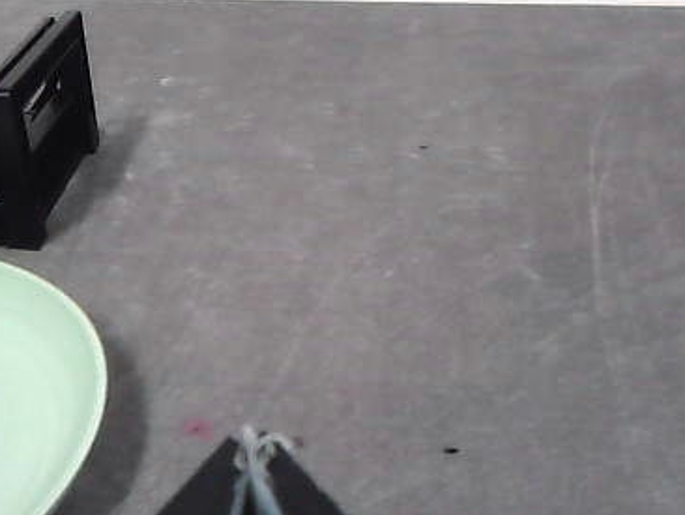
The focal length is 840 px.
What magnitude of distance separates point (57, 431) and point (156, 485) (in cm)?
4.4

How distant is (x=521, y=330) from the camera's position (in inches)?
14.02

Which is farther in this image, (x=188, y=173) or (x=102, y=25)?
(x=102, y=25)

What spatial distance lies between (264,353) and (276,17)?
0.436 meters

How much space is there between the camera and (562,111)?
0.551 meters

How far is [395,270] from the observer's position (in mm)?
391

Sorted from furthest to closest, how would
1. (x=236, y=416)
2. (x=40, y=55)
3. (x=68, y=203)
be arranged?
(x=68, y=203) > (x=40, y=55) > (x=236, y=416)

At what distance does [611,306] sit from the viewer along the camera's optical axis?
0.375 metres

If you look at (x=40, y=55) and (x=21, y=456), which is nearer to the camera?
(x=21, y=456)

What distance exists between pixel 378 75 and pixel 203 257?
0.254m

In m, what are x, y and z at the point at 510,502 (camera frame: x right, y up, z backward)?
(0.054, -0.080, -0.279)

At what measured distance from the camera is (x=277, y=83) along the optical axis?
0.581 metres

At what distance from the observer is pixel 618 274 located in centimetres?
39.5

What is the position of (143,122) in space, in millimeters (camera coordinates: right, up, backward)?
(-124, 84, -520)

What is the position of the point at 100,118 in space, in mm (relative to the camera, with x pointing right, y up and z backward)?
(-152, 87, -521)

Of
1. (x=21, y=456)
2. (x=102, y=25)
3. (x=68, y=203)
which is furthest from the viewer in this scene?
(x=102, y=25)

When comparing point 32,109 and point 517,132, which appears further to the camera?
point 517,132

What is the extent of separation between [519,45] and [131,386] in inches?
17.62

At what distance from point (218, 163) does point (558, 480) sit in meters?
0.268

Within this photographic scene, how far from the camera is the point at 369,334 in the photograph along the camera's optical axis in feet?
1.149

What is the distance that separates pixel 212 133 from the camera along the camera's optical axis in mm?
510

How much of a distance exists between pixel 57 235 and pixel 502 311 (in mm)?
214

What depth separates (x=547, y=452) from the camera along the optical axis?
29.9 centimetres
